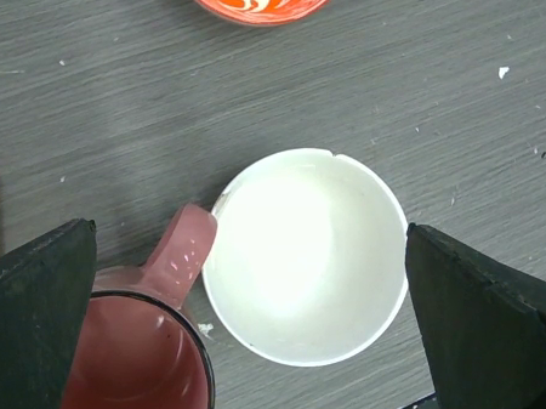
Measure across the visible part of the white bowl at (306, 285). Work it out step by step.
Real size ≈ 11.4 cm
Edges: (305, 149), (305, 365)
Size in the image = 365 - 149 = 216 px
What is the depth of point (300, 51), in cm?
35.5
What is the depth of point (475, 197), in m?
0.37
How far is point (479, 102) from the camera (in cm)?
37.7
